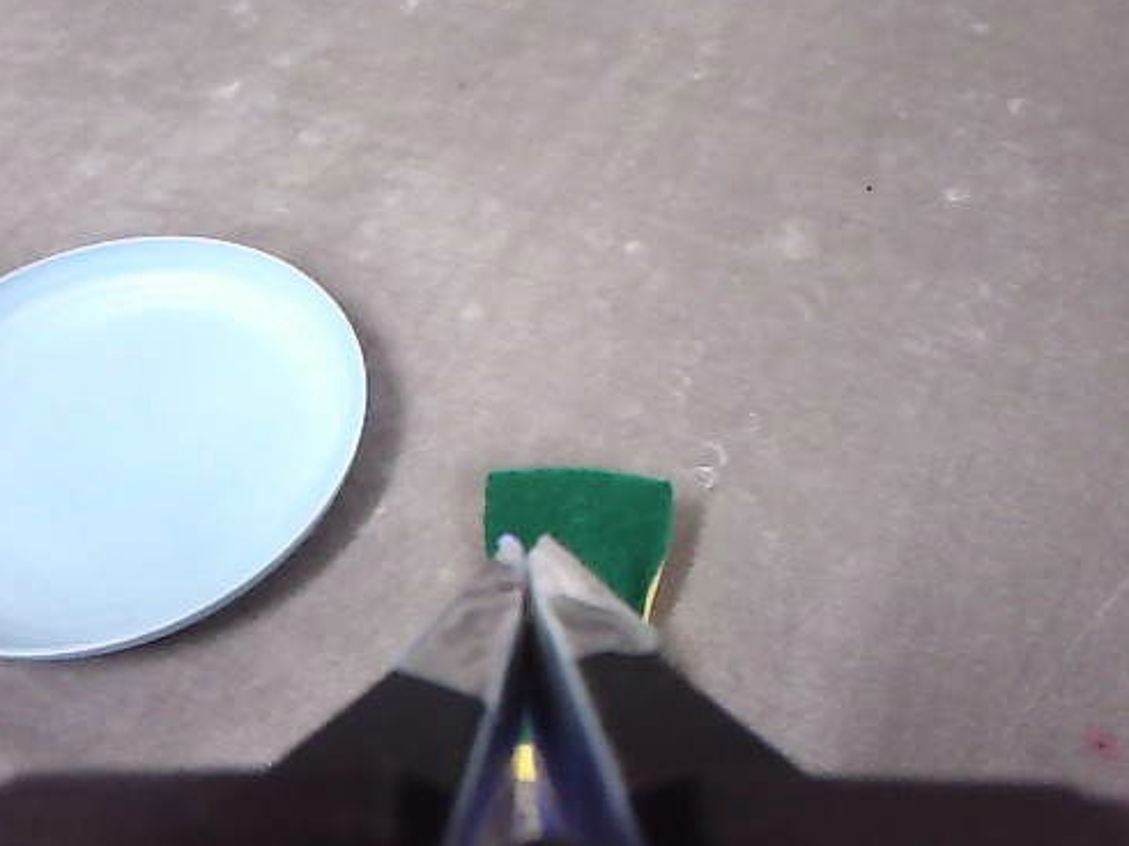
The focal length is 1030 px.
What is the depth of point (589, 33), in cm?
60.5
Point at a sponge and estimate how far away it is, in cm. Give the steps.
Pixel: (610, 516)
Opposite edges: (485, 501), (664, 551)
Apparent span = sqrt((664 - 485)**2 + (551 - 501)**2) = 186 px
Real span ~ 6.6 cm
Distance from the camera = focal length * real span / apparent span = 1030 * 6.6 / 186 = 36.5 cm
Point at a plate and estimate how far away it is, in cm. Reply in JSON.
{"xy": [109, 440], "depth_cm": 42.5}
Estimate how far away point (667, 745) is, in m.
0.084
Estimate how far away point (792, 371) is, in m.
0.443
